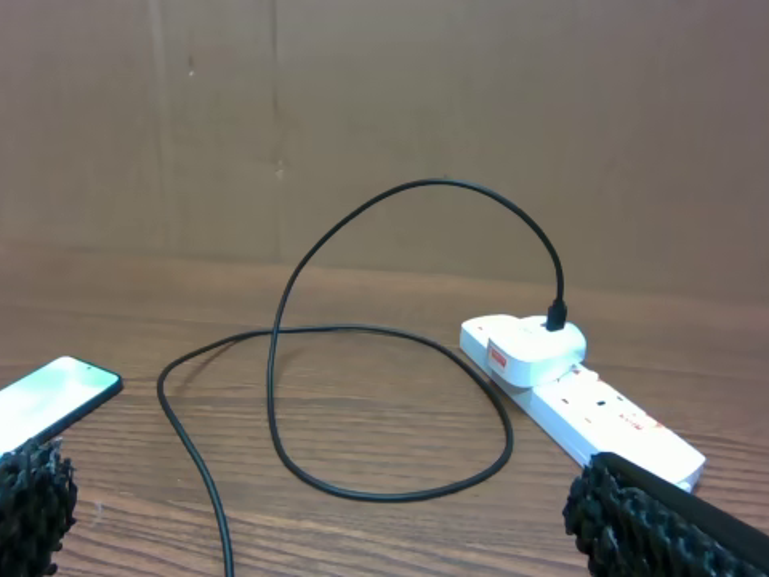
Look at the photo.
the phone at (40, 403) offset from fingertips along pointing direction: 24.3 cm
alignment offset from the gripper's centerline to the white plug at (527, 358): Right: 13.8 cm, down: 12.9 cm
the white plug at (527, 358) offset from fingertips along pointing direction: 24.5 cm
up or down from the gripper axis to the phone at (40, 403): Down
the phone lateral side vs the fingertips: Left
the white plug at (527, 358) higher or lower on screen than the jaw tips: Higher
